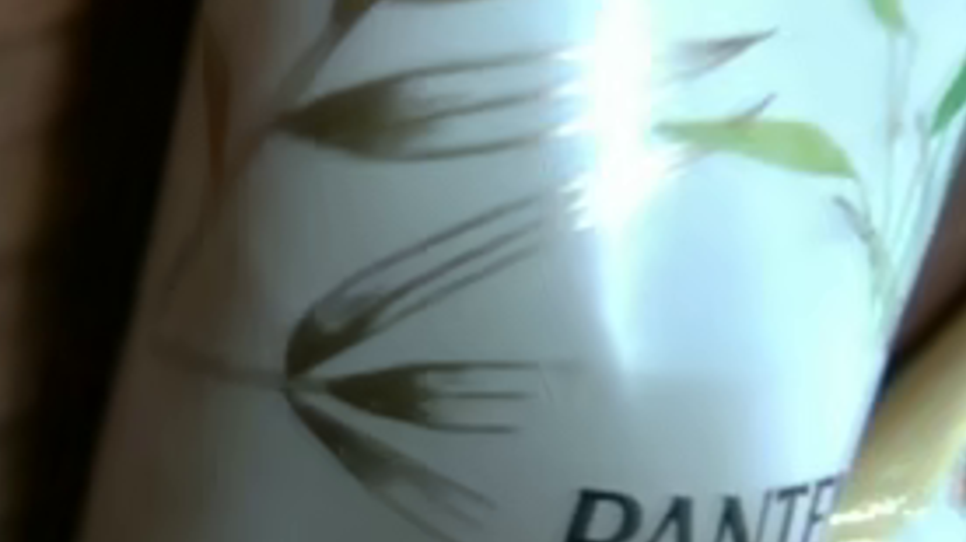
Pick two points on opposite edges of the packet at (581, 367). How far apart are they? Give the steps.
Real span ≈ 5.1 cm
Opposite edges: (148, 266), (856, 432)
Span in pixels = sqrt((856 - 148)^2 + (432 - 266)^2) = 727 px
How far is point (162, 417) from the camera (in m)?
0.077
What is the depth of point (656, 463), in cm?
7.3
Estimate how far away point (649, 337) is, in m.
0.070
